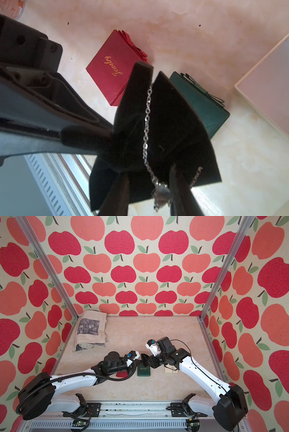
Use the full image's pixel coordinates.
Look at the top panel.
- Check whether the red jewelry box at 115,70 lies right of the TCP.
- No.
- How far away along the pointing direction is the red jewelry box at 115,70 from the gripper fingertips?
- 17.6 centimetres.
